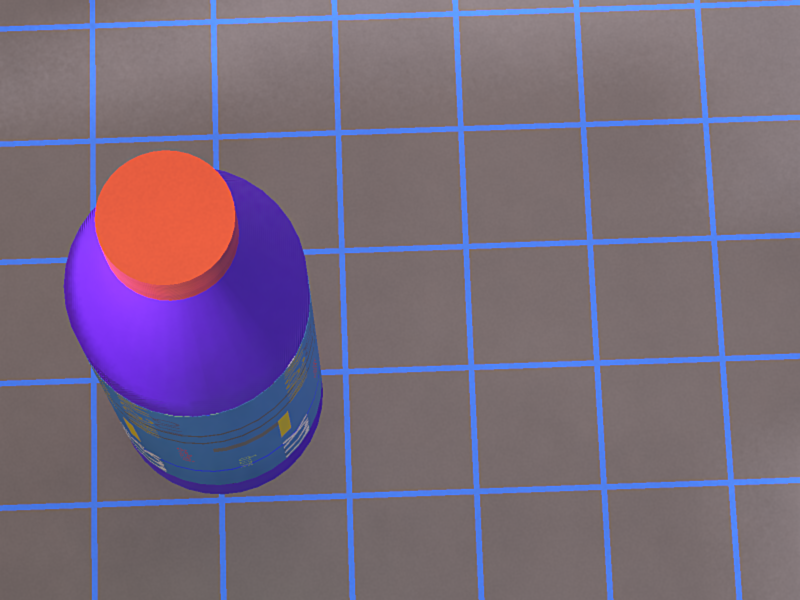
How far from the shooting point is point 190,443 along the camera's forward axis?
0.617 m

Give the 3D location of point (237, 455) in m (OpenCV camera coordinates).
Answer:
(-0.042, 0.040, 0.638)

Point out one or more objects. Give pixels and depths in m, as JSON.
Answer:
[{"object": "bottle", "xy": [198, 322], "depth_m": 0.548}]

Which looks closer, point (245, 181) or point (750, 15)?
point (245, 181)

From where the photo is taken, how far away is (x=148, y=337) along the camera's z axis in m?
0.552

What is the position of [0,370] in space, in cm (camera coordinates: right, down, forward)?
(-11.3, 2.0, 69.5)

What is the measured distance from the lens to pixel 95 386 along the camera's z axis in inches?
27.32

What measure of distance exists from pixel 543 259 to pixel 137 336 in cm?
18.1

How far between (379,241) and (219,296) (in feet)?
0.537

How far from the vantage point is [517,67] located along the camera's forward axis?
2.356ft

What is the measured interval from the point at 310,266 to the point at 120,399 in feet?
0.398

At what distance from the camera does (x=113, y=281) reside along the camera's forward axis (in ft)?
1.794

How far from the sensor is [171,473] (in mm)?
670

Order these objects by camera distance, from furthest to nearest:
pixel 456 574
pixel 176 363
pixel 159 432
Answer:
pixel 456 574, pixel 159 432, pixel 176 363

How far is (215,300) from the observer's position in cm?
54.5

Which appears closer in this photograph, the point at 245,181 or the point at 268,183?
the point at 245,181

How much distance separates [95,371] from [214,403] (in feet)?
0.109

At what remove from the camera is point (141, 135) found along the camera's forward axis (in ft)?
2.339
